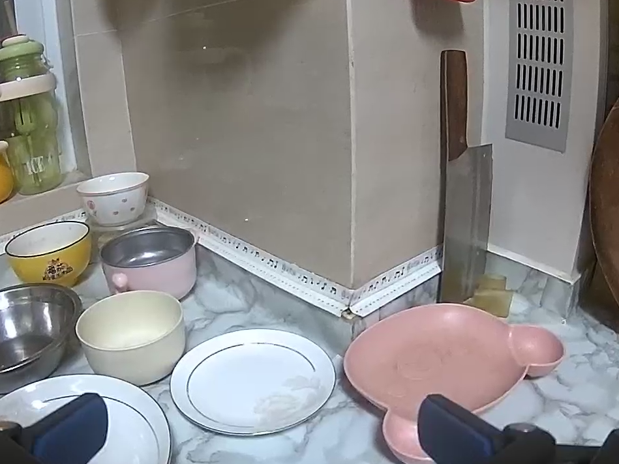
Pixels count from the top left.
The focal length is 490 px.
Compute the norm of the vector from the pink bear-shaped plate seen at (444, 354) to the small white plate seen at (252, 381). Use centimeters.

20.3 cm

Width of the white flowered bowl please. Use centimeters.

9.5 cm

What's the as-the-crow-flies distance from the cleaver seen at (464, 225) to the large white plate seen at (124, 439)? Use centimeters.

42.9 cm

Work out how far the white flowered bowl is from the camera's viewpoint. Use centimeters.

66.1 cm

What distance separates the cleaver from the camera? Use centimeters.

52.9 cm

